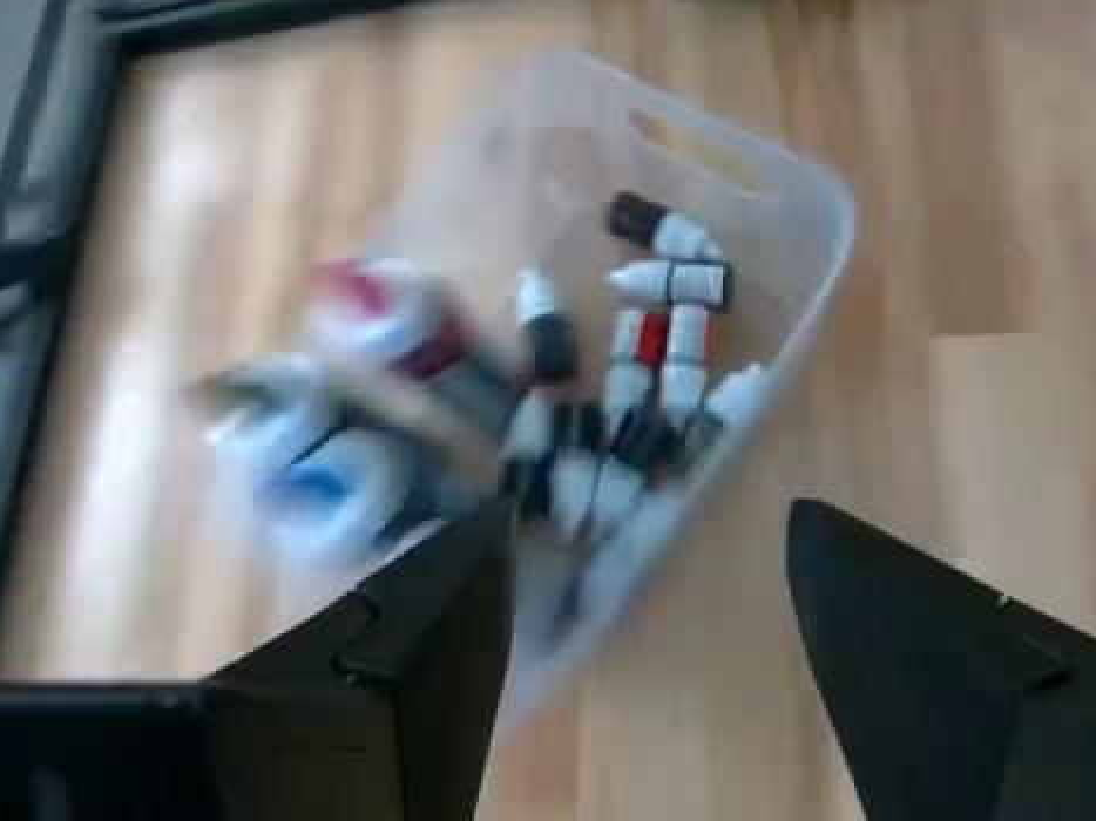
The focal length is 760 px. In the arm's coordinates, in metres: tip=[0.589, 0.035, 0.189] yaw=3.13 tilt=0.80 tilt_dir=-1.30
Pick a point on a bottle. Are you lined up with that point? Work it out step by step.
Bottle: pixel (646, 224)
Where the gripper would land if it went straight down: (762, 648)
Gap right in the image ≈ -0.027 m
Gap up in the image ≈ 0.151 m
Image right, in the arm's axes = (cos(yaw), sin(yaw)) = (cos(3.13), sin(3.13)) = (-1.000, 0.012)
Image up, in the arm's axes = (-sin(yaw), cos(yaw)) = (-0.012, -1.000)
Move = gap right × image right + gap up × image up = -0.027 × (-1.000, 0.012) + 0.151 × (-0.012, -1.000) = (0.025, -0.151) m
New position = tip + move = (0.589, 0.035) + (0.025, -0.151) = (0.614, -0.116) m
Length of the move = √(0.025² + (-0.151)²) = 0.153 m
Lined up (within 0.02 m)? 0.153 ≥ 0.02, so no
